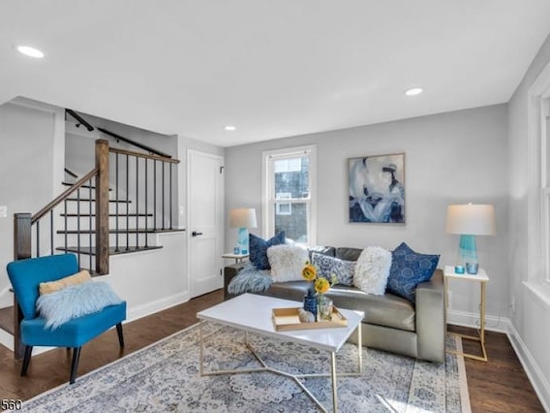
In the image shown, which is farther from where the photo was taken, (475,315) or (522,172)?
(475,315)

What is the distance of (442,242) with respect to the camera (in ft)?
10.6

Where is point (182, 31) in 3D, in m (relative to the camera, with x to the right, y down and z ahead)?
(-0.54, -1.02, 1.75)

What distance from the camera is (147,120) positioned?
3.50 meters

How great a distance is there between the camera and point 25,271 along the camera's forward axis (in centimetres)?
230

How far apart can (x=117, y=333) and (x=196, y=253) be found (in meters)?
1.58

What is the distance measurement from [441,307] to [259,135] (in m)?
2.99

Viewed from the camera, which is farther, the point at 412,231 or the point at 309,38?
the point at 412,231

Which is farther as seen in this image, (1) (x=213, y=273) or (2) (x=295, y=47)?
(1) (x=213, y=273)

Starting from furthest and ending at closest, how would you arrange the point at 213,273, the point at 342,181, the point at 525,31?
the point at 213,273 → the point at 342,181 → the point at 525,31

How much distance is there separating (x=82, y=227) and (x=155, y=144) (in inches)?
58.9

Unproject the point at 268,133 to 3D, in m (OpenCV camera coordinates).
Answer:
(-0.08, -0.99, 4.07)

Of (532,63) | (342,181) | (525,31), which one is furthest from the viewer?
(342,181)

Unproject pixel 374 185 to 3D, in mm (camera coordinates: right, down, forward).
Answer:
(1202, -252, 3594)

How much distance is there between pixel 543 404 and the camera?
5.96 ft

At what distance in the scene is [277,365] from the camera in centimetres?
234

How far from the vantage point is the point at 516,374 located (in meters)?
2.17

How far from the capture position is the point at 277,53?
6.60 ft

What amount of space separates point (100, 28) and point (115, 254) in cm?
225

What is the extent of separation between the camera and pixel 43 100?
2.82 m

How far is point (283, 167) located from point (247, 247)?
4.21ft

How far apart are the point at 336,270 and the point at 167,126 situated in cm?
267

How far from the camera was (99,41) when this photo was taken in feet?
6.05
